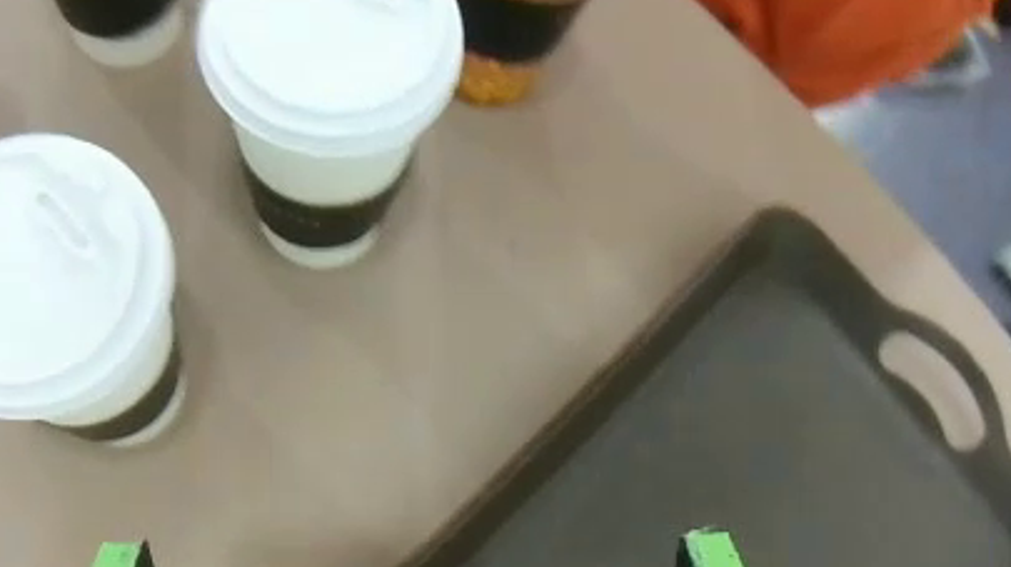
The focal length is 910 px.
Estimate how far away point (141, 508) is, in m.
0.394
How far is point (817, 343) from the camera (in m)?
0.464
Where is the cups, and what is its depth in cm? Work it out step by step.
Position in the image: (330, 71)
Edges: (235, 125), (461, 37)
Size in the image = sqrt((461 - 235)^2 + (125 - 37)^2) = 243 px
Physical size: about 8.1 cm
Distance = focal length * physical size / size in the image = 910 * 8.1 / 243 = 30.3 cm
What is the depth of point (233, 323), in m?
0.426
